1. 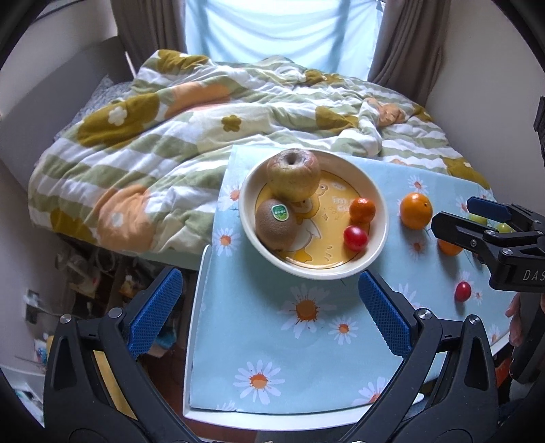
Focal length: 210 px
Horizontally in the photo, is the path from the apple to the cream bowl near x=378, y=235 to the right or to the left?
right
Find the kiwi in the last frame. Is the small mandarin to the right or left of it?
right
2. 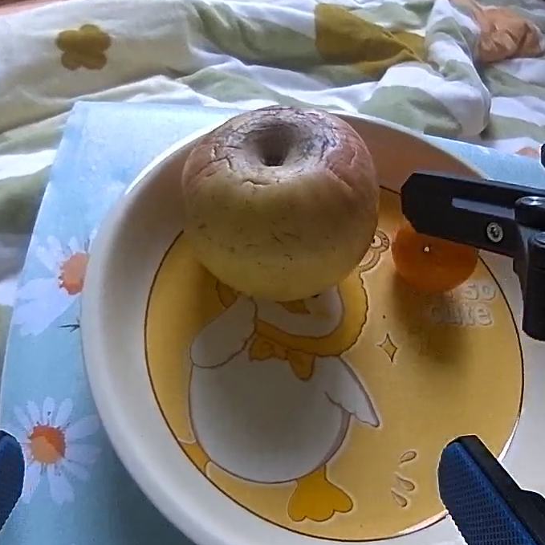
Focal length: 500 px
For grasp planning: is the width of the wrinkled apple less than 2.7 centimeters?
nope
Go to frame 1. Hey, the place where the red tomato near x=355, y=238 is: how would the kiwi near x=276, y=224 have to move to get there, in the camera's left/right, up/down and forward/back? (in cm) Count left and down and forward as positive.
[-9.6, 1.9, 0.8]
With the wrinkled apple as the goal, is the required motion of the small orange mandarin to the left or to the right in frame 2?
left
